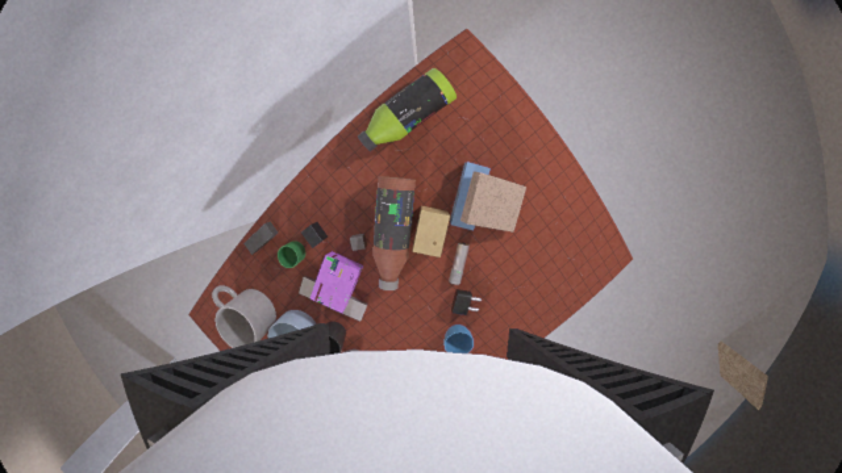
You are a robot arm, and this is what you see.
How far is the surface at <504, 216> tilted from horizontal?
27°
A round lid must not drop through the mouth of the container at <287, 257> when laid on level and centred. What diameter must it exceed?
4 centimetres
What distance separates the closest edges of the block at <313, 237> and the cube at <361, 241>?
4 centimetres
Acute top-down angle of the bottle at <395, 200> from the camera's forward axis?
1°
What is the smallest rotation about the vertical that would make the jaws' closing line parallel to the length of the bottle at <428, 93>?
39°
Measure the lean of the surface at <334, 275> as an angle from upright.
82°
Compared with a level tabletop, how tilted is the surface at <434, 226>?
0°
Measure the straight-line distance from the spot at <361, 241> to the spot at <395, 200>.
9 centimetres
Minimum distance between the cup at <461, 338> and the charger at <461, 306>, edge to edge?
2 centimetres
